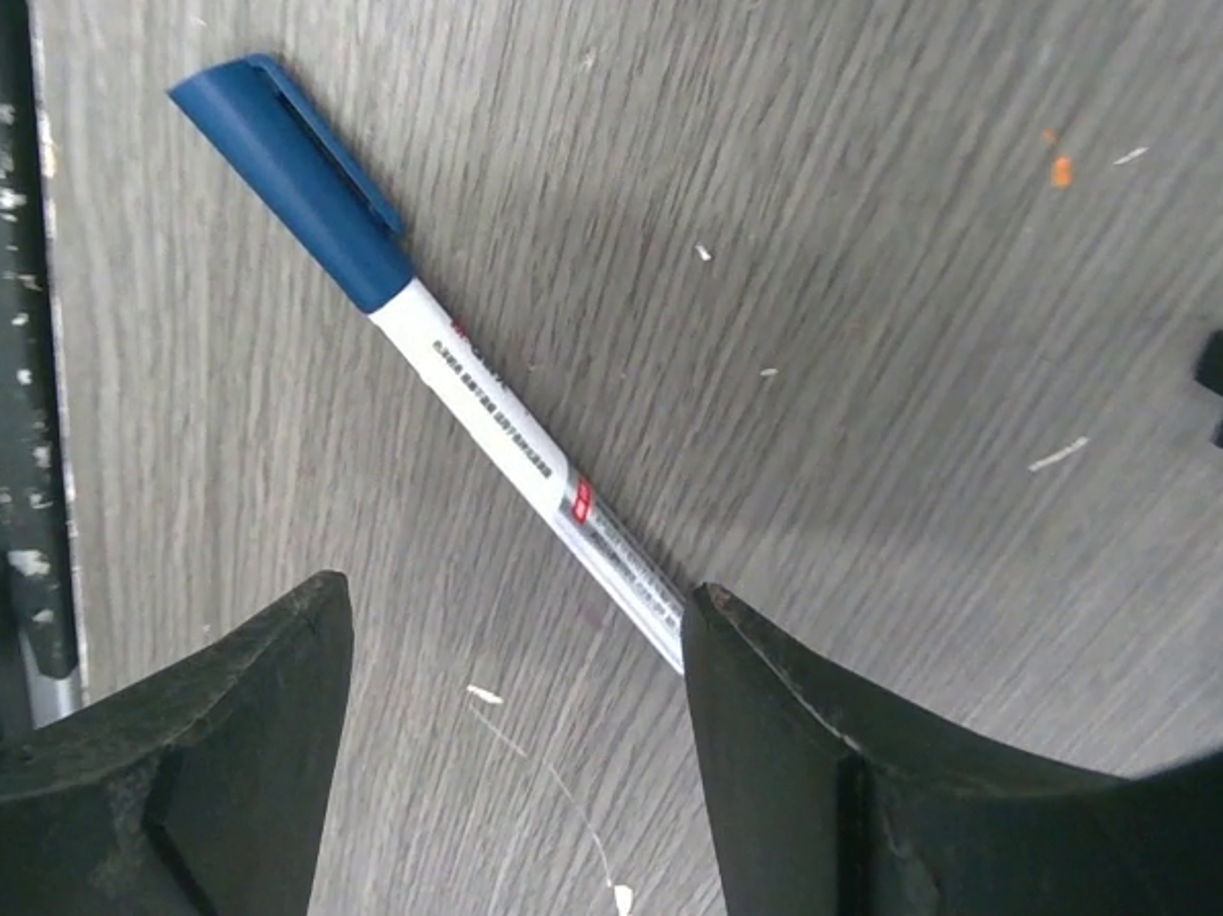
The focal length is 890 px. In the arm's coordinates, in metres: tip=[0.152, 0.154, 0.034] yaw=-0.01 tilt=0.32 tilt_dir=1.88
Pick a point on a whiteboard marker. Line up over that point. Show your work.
Whiteboard marker: at (494, 429)
Where the gripper would land: (530, 511)
Error right in the picture ≈ -0.005 m
Error up in the picture ≈ 0.023 m
Picture right, in the arm's axes = (cos(yaw), sin(yaw)) = (cos(-0.01), sin(-0.01)) = (1.000, -0.010)
Picture up, in the arm's axes = (-sin(yaw), cos(yaw)) = (0.010, 1.000)
Move = error right * picture right + error up * picture up = -0.005 * (1.000, -0.010) + 0.023 * (0.010, 1.000) = (-0.005, 0.023) m
Target = tip + move = (0.152, 0.154) + (-0.005, 0.023) = (0.147, 0.177) m
Length of the move = sqrt((-0.005)^2 + 0.023^2) = 0.024 m
Lined up already (within 0.02 m)? 0.024 >= 0.02, so no
